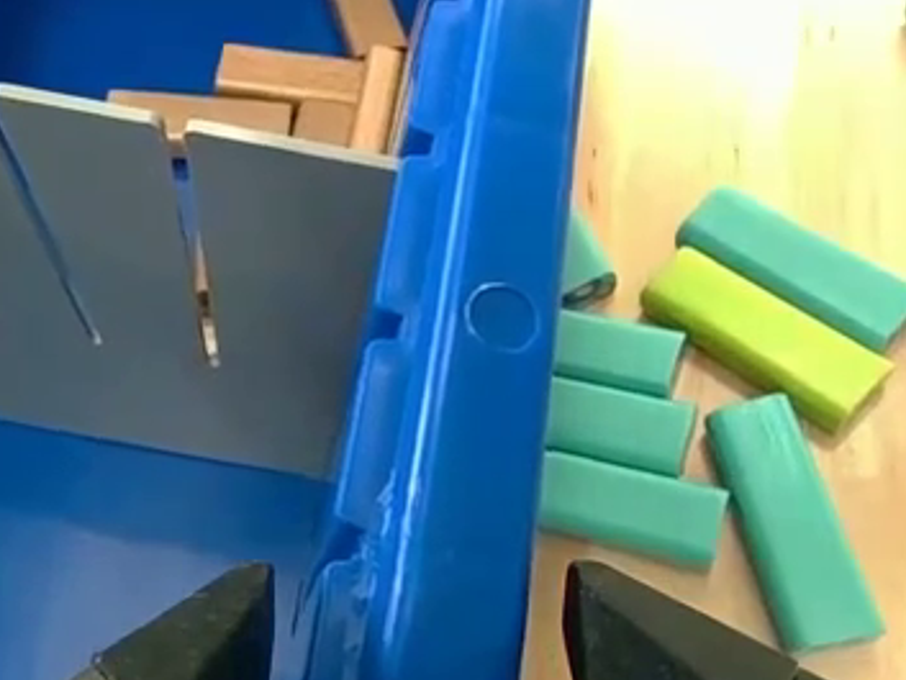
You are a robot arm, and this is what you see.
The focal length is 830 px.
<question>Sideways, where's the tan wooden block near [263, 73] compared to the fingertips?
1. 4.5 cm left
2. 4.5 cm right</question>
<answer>1. 4.5 cm left</answer>
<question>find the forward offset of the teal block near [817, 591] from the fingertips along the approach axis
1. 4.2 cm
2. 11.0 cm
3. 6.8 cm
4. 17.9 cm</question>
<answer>2. 11.0 cm</answer>
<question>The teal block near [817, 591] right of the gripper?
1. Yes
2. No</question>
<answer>1. Yes</answer>
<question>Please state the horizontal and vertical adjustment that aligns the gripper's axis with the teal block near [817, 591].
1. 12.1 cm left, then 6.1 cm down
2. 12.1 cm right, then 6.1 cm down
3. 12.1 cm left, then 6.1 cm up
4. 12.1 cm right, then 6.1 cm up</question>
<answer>2. 12.1 cm right, then 6.1 cm down</answer>
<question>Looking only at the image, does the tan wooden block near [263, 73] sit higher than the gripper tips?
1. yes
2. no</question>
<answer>1. yes</answer>
